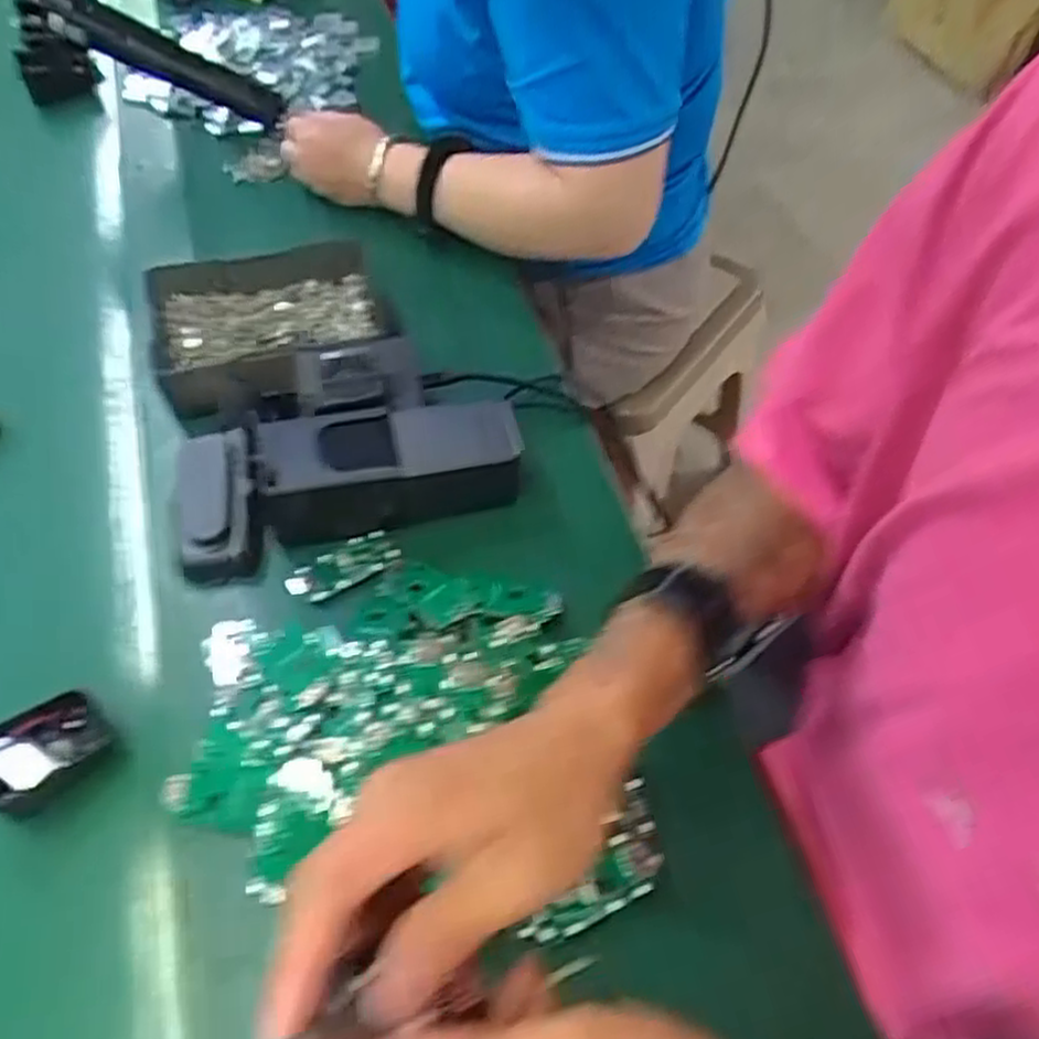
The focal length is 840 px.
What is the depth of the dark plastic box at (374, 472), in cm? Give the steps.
Edge pixels: (262, 488), (520, 459)
True span ≈ 16.3 cm
Span in pixels = √((520 − 262)² + (488 − 459)²) = 260 px
Depth = focal length × true span / span in pixels = 840 × 16.3 / 260 = 52.7 cm
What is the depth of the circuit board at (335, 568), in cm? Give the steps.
Edge pixels: (287, 593), (396, 542)
True span ≈ 7.3 cm
Span in pixels = √((396 − 287)² + (593 − 542)²) = 120 px
Depth = focal length × true span / span in pixels = 840 × 7.3 / 120 = 51.1 cm
